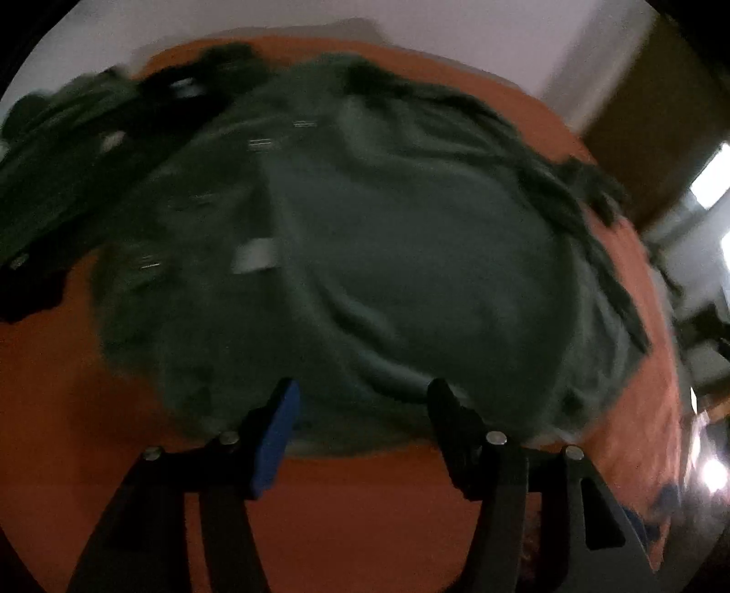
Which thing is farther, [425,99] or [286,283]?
[425,99]

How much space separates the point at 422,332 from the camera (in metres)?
0.257

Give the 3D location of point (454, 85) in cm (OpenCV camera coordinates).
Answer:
(23.2, -56.8, 52.5)

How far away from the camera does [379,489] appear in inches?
8.31

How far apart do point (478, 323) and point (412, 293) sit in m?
0.078

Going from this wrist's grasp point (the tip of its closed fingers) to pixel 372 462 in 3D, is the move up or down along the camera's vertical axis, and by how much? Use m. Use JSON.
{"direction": "down", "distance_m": 0.100}

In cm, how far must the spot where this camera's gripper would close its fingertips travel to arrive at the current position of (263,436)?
6.0

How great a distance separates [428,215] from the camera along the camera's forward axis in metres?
0.313

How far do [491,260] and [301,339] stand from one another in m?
0.238

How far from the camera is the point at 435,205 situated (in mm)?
322

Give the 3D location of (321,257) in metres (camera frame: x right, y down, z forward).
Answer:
(-0.039, -0.047, 0.257)

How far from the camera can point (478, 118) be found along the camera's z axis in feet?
1.330

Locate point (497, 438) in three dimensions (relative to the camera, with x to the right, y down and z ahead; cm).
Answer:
(4.4, 4.3, 7.7)

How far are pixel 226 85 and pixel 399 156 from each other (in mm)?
286

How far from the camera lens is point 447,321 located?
26.6cm

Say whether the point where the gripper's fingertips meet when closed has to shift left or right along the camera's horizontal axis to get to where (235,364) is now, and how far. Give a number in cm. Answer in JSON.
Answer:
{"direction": "left", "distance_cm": 10.4}

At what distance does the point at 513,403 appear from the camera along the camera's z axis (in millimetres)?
249

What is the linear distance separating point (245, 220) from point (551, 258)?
400 millimetres

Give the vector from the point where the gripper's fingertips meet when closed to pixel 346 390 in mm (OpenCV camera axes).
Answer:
(-13, 33, 91)

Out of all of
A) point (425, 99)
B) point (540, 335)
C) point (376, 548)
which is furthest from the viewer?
point (425, 99)

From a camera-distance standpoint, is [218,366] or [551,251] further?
[551,251]

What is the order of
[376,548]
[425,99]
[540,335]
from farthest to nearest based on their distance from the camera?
[425,99] > [540,335] > [376,548]

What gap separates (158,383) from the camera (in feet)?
0.620

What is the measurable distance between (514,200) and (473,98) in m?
0.244

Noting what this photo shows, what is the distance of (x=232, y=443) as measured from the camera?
0.076m

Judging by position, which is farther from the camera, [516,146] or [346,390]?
[516,146]

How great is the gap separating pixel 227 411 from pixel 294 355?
0.241 ft
